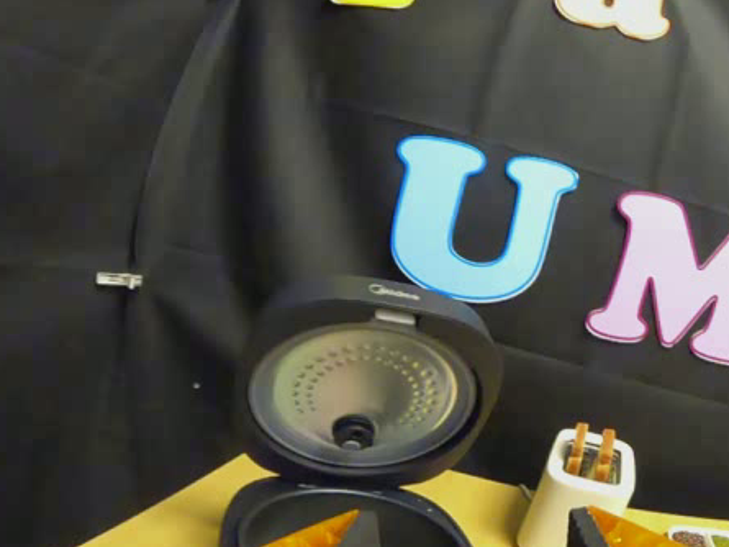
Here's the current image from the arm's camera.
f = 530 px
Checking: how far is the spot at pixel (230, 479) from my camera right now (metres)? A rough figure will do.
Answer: 0.71 m
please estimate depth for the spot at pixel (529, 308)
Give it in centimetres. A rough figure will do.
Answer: 92 cm
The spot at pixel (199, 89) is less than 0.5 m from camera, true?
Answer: no
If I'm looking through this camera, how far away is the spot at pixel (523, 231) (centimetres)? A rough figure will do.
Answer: 92 cm
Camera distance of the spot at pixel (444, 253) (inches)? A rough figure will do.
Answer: 38 in
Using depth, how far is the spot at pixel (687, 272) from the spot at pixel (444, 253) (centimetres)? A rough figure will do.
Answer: 45 cm
